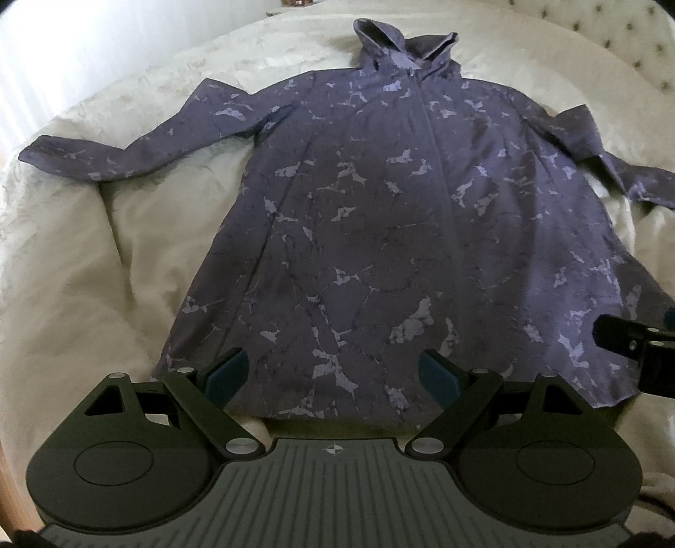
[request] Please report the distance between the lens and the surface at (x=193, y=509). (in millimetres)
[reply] Roughly 41 millimetres.
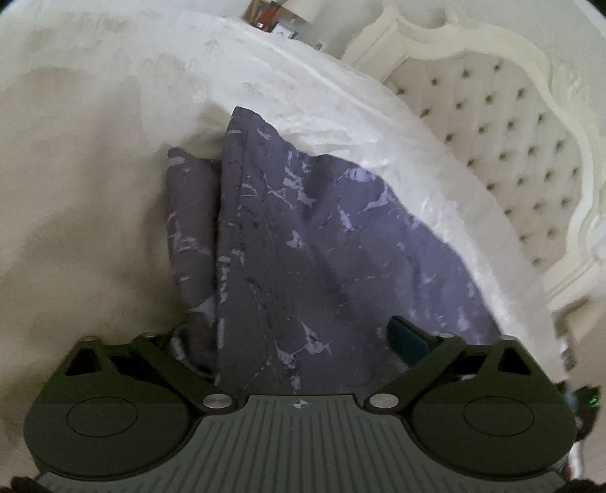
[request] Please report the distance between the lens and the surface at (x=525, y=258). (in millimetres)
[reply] Roughly 1025 millimetres.
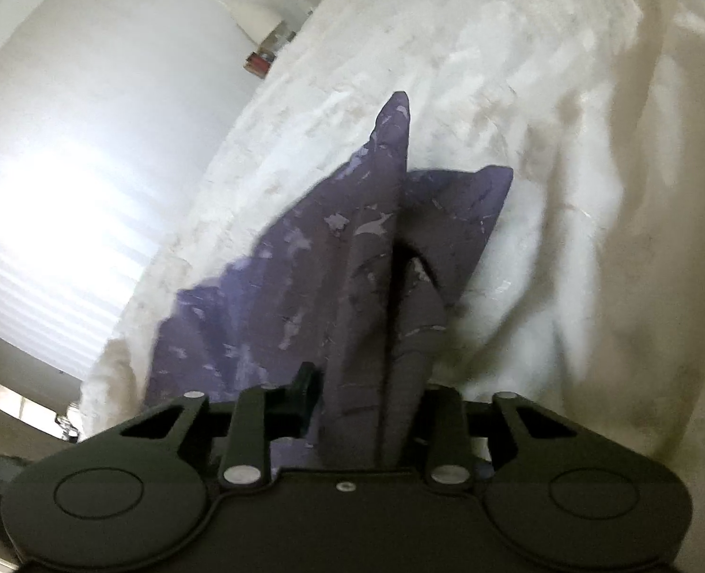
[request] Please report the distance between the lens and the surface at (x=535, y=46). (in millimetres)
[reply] Roughly 202 millimetres.
